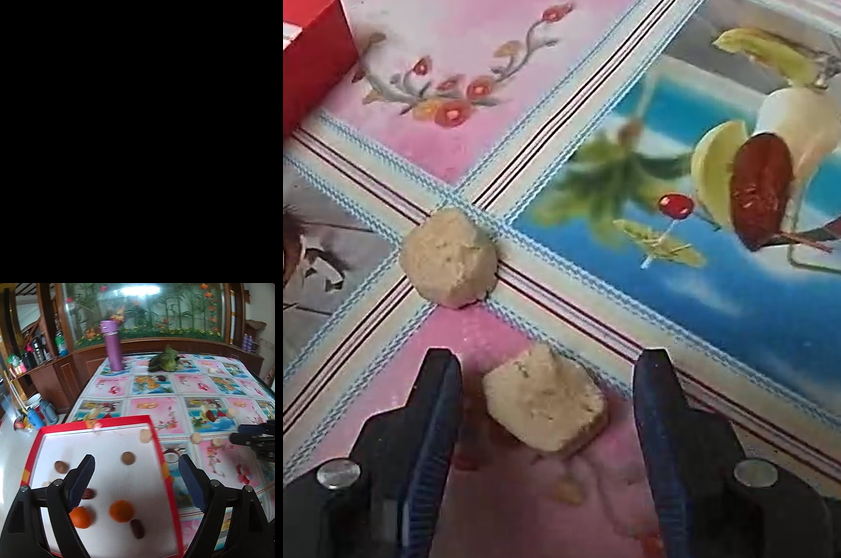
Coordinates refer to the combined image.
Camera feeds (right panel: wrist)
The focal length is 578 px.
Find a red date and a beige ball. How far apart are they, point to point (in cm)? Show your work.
Red date: at (758, 178), depth ≈ 14.4 cm
Beige ball: at (450, 271), depth ≈ 13.8 cm
Difference in the image plane ≈ 8.2 cm
Depth difference = 14.4 − 13.8 = 0.6 cm
Distance = √(difference in the image plane² + depth difference²) = √(8.2² + 0.6²) = 8.2 cm
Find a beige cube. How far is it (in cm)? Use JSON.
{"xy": [547, 411], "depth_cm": 11.5}
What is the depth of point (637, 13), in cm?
20.3
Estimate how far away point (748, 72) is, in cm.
18.0
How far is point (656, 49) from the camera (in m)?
0.19
